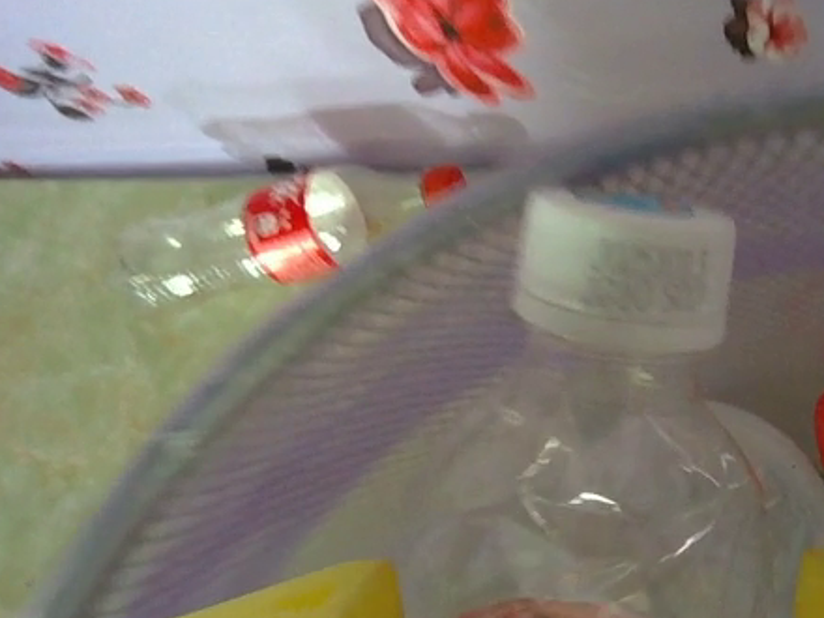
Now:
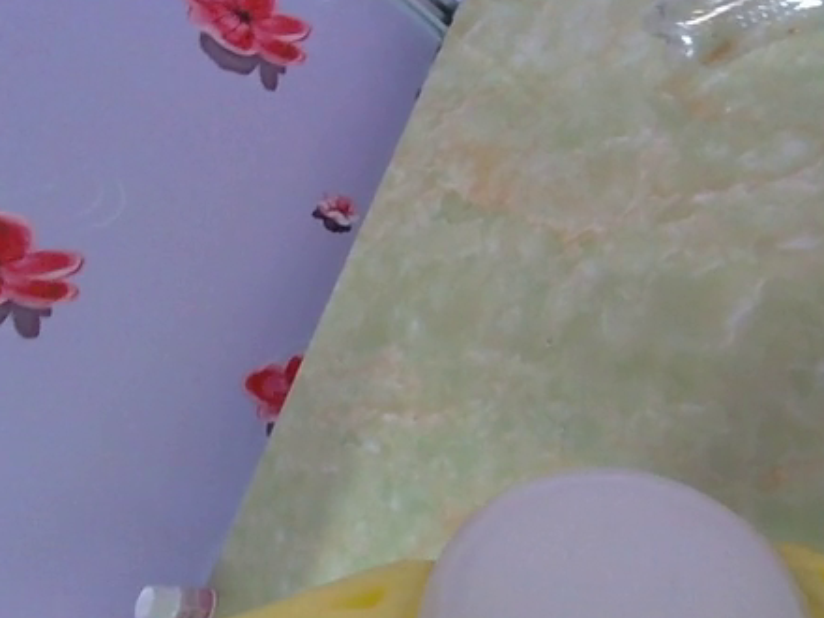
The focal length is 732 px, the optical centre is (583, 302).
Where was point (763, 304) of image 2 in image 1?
hidden
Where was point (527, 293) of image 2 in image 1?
[9, 531]
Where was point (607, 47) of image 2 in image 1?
[99, 267]
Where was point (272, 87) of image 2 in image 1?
out of view
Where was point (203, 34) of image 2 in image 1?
out of view
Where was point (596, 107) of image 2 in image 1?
[85, 331]
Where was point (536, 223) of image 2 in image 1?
[22, 453]
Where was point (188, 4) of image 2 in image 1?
out of view
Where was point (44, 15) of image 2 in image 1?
out of view
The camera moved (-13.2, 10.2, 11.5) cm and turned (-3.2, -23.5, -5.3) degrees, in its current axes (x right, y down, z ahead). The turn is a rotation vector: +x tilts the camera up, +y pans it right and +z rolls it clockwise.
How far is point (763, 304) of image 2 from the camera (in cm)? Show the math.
Same point in image 1: hidden, so can't triangulate
Estimated depth ≈ 37.8 cm
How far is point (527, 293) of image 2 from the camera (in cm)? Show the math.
Same point in image 1: (9, 531)
Lens distortion: too large to triangulate
Estimated depth ≈ 48.8 cm
